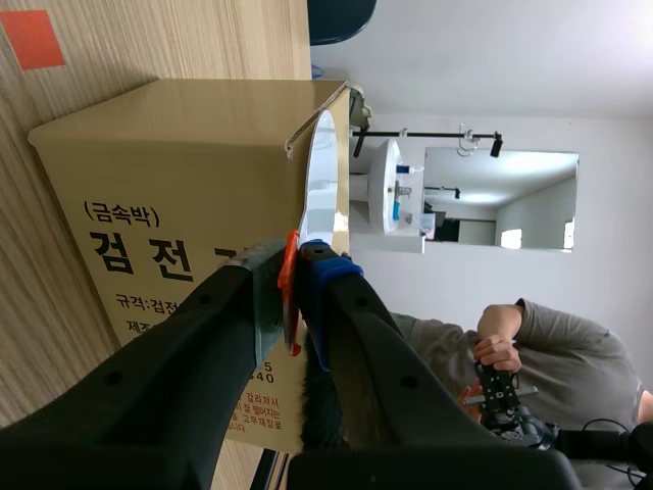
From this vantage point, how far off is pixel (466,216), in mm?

Pixel (466,216) sits about 2572 millimeters away.

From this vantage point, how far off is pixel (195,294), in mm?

Pixel (195,294) sits about 90 millimeters away.

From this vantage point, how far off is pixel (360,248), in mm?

Pixel (360,248) sits about 2387 millimeters away.

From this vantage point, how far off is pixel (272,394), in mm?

Pixel (272,394) sits about 189 millimeters away.

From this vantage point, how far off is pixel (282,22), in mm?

Pixel (282,22) sits about 415 millimeters away.

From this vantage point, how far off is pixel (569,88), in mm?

Pixel (569,88) sits about 1875 millimeters away.

